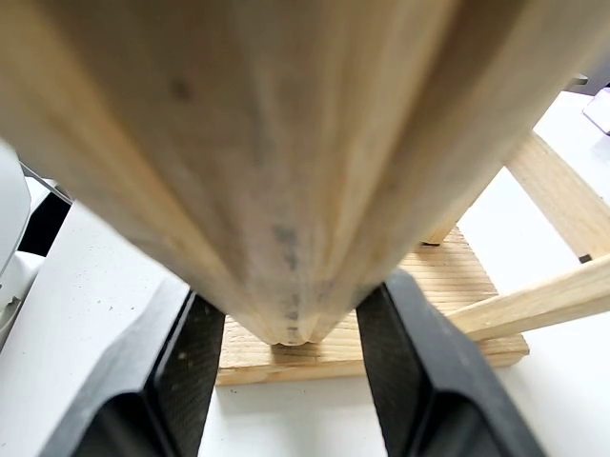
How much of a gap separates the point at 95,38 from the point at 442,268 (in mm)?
250

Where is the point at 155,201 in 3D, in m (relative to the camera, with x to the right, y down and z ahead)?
(-0.022, -0.006, 0.043)

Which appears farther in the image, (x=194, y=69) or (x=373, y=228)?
(x=373, y=228)

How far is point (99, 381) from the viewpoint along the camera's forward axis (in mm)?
55

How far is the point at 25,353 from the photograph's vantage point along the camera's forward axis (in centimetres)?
18.8

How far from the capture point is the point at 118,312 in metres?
0.212

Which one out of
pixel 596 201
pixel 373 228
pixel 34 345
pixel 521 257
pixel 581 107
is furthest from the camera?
pixel 581 107

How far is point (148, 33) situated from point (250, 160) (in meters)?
0.016

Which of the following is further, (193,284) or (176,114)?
(193,284)

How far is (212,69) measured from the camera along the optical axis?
1.22 inches

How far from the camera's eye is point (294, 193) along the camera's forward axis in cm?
4.3

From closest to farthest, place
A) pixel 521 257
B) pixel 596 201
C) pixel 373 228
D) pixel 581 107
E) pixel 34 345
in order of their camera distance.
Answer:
pixel 373 228, pixel 596 201, pixel 34 345, pixel 521 257, pixel 581 107

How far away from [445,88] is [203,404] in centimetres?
8.2

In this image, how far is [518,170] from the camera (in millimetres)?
174

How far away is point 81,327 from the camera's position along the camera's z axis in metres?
0.202

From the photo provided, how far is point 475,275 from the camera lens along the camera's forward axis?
0.770 ft

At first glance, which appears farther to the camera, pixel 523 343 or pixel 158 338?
pixel 523 343

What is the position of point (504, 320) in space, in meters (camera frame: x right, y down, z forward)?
(0.113, 0.042, 0.161)

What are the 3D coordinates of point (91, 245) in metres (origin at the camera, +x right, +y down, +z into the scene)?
(-0.175, 0.000, 0.243)

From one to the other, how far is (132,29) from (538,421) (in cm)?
28.8

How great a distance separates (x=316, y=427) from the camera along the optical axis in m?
0.178

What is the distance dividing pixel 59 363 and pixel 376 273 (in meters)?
0.224

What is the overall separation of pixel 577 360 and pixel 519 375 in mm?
59
